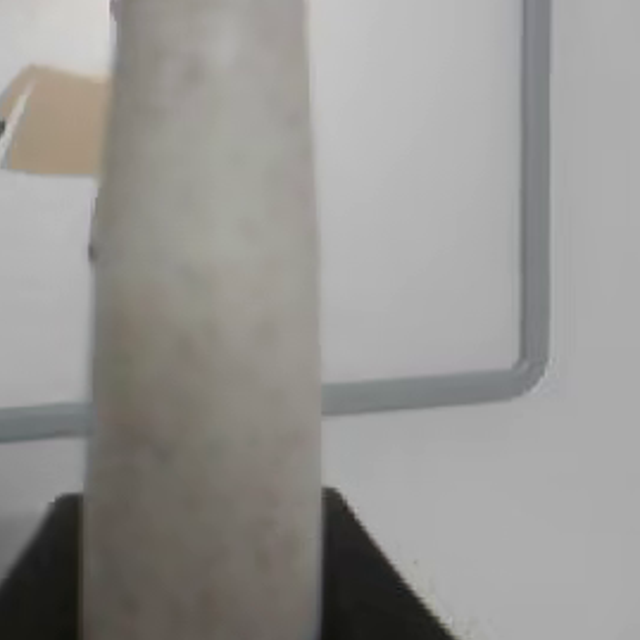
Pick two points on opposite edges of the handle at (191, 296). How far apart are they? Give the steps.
Real span ≈ 1.8 cm
Edge pixels: (96, 296), (320, 296)
Apparent span = 320 − 96 = 224 px
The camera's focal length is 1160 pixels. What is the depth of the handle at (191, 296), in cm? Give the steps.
Depth = focal length × real span / apparent span = 1160 × 1.8 / 224 = 9.3 cm
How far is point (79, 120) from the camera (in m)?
0.28
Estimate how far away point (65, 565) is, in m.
0.10
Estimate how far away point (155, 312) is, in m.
0.09
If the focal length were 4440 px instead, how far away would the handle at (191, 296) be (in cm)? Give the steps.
Depth = focal length × real span / apparent span = 4440 × 1.8 / 224 = 35.7 cm
